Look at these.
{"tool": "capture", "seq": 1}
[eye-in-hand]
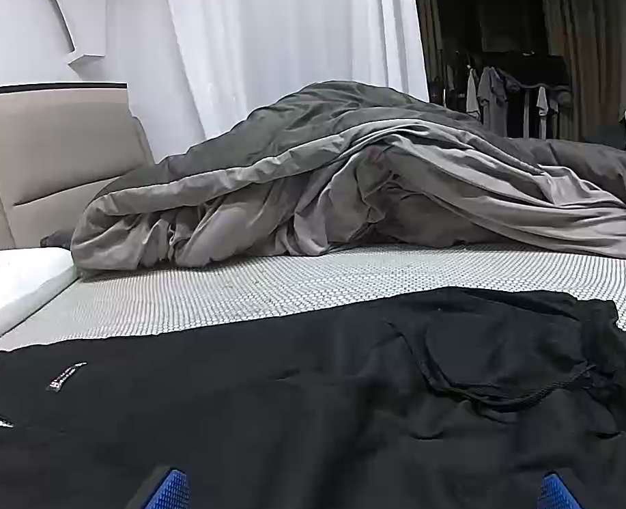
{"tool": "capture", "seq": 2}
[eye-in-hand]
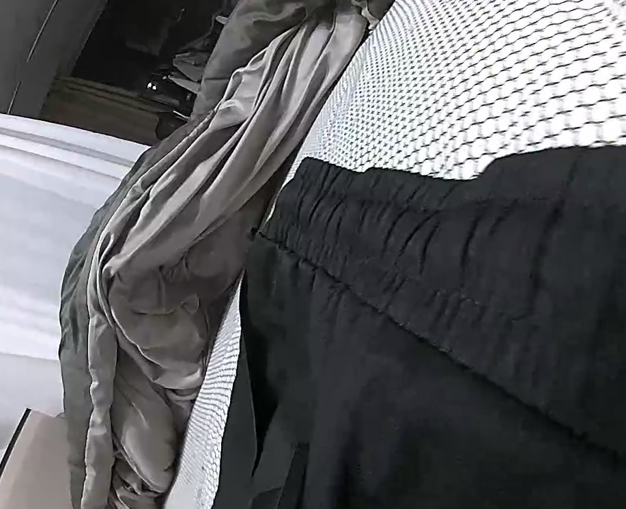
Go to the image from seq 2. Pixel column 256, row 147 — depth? 72.0cm
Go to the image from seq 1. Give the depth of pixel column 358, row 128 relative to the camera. 79.8cm
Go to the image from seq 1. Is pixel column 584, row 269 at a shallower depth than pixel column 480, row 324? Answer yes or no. No
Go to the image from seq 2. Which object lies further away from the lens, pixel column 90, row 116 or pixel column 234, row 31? Pixel column 90, row 116
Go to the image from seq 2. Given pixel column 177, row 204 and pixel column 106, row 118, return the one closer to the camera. Pixel column 177, row 204
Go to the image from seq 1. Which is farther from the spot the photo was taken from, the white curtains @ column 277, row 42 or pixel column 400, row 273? The white curtains @ column 277, row 42
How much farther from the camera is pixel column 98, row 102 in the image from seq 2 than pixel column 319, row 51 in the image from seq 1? 131.0cm
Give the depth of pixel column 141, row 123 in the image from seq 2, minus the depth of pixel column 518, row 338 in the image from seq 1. 315.7cm
